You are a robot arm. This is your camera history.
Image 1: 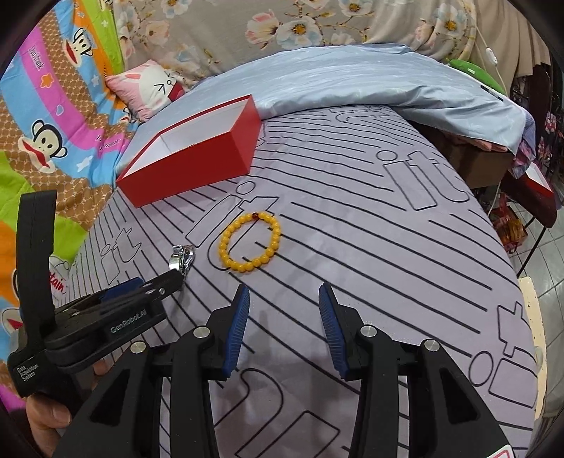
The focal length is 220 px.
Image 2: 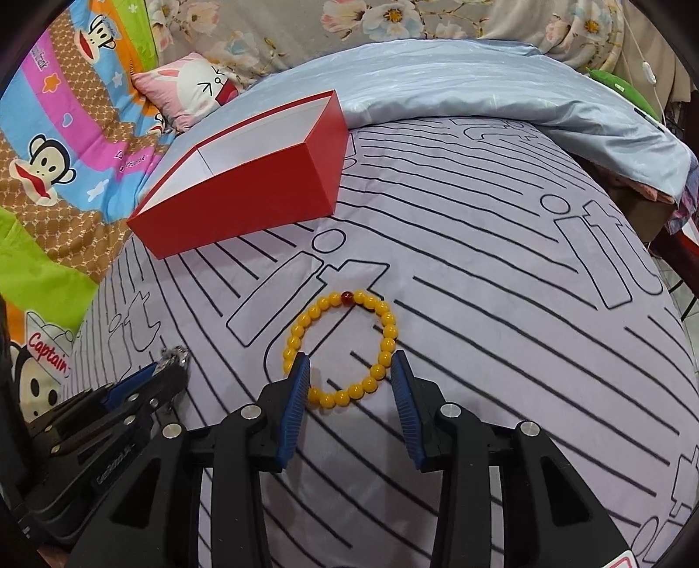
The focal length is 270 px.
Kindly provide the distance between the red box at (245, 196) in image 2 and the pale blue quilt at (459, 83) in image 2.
roughly 357 millimetres

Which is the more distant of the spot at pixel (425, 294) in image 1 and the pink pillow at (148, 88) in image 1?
Looks like the pink pillow at (148, 88) in image 1.

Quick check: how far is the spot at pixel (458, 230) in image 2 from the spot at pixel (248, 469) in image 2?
About 169 millimetres apart.

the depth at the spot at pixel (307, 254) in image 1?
Approximately 179 millimetres.

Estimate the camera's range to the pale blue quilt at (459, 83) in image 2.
About 291 millimetres from the camera.

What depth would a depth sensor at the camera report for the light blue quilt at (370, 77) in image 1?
Close to 385 millimetres.

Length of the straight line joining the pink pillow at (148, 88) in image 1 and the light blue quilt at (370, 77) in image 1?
approx 941 millimetres

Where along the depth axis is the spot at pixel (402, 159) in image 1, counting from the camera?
Close to 218 millimetres.

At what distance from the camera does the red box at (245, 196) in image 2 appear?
About 193 millimetres.

